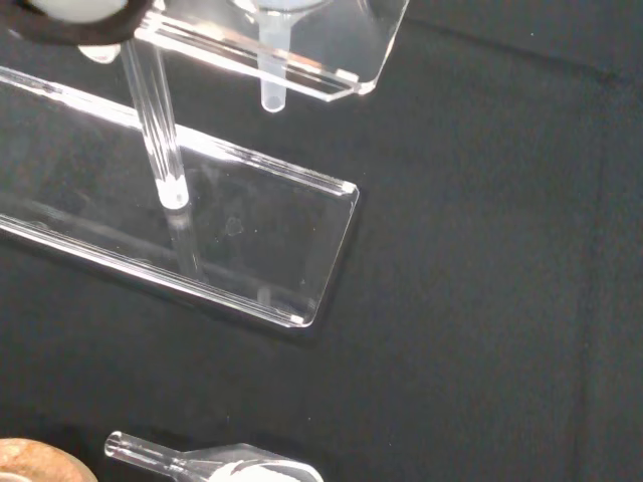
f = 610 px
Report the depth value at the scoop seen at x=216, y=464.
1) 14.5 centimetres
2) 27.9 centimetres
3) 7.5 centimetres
2
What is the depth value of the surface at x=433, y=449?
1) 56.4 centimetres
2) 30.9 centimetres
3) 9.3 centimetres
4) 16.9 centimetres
2
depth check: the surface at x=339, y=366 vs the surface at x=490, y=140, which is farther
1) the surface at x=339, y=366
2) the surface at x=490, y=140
2
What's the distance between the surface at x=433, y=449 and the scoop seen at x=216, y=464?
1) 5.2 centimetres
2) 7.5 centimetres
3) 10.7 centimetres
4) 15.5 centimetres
3
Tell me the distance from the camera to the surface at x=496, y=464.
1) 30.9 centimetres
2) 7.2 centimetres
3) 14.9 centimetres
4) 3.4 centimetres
1
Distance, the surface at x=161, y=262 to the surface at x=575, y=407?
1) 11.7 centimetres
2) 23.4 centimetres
2
